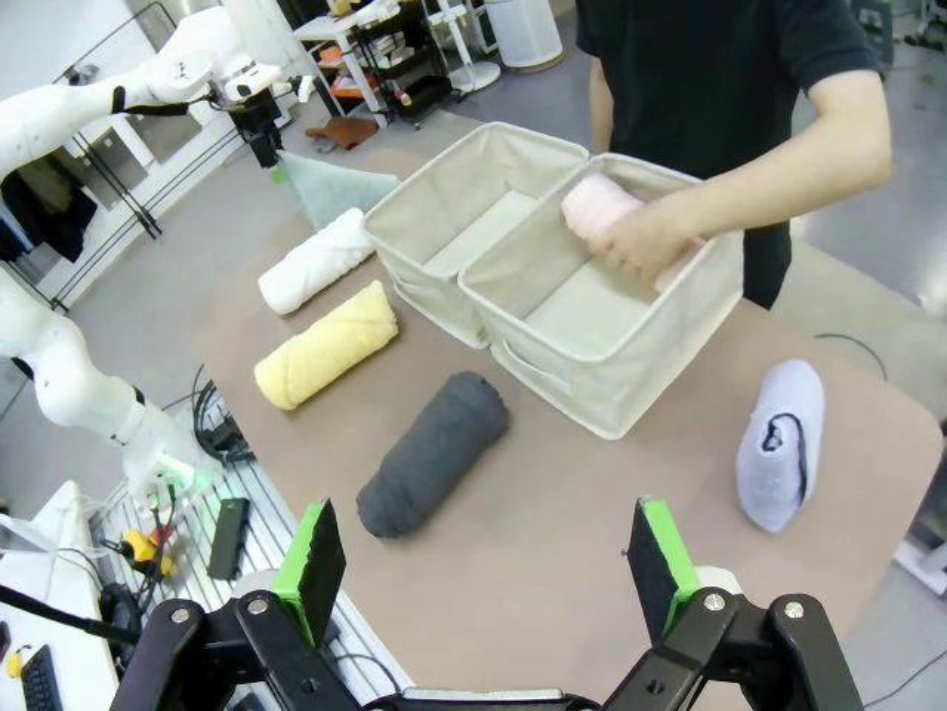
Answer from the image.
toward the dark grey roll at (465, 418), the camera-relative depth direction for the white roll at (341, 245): closer
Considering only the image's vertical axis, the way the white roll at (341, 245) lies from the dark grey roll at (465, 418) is up.
